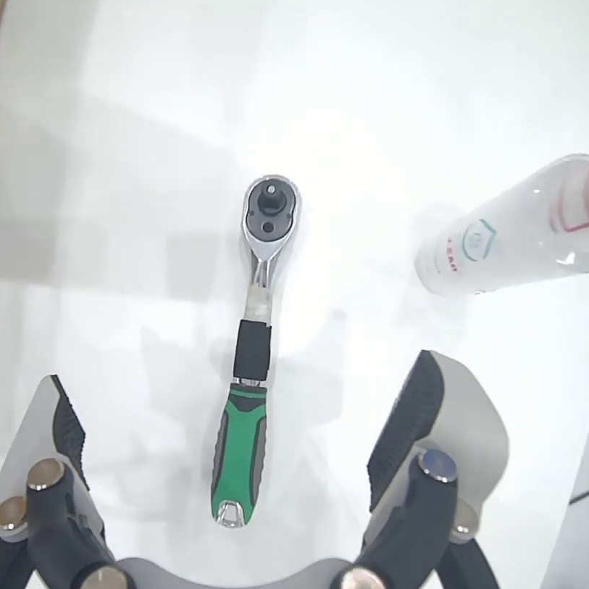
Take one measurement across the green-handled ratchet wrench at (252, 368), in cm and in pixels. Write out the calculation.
True size ≈ 20.1 cm
Endpoints: (234, 527), (275, 175)
Size in pixels = √((275 − 234)² + (527 − 175)²) = 354 px
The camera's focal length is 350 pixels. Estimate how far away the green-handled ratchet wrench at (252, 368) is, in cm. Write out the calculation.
Depth = focal length × true size ÷ size in pixels = 350 × 20.1 ÷ 354 = 19.9 cm
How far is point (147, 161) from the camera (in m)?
0.213
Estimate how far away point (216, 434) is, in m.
0.224
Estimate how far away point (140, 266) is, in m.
0.219
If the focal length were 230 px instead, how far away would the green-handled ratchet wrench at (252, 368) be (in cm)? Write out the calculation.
Depth = focal length × true size ÷ size in pixels = 230 × 20.1 ÷ 354 = 13.1 cm
